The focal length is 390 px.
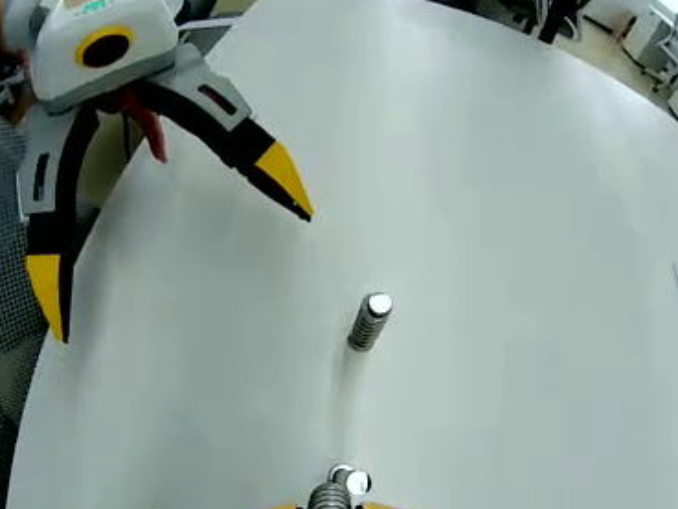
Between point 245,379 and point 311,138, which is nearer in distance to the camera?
point 245,379

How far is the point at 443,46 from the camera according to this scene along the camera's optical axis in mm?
459

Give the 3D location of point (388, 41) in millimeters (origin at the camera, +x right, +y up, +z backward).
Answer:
(63, 277, -442)

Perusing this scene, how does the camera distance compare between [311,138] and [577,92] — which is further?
[577,92]

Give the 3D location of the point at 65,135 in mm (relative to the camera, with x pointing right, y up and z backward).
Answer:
(-142, 71, -161)

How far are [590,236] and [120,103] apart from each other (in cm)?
39.2

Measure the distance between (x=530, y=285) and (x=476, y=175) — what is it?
0.362 ft

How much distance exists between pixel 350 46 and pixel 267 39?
0.098 m

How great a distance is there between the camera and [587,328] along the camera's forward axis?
0.861 ft

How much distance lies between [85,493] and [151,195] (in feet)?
0.721

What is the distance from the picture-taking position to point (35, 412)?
0.597 ft

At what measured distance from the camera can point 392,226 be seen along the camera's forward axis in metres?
0.284

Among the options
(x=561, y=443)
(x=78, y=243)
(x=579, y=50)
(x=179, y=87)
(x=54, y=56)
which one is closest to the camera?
(x=54, y=56)

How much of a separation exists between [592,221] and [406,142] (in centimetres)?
19.8

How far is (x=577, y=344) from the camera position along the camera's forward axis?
9.99 inches

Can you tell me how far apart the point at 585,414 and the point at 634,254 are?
0.195 m

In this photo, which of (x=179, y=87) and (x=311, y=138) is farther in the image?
(x=311, y=138)

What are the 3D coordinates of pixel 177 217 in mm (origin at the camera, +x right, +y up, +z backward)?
(-118, 30, -269)

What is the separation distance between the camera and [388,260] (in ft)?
0.882

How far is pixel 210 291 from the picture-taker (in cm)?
24.1

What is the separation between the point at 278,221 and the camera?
10.84 inches

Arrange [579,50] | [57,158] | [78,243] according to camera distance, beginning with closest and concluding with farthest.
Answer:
[57,158], [78,243], [579,50]

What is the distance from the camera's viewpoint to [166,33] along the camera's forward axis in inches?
6.01
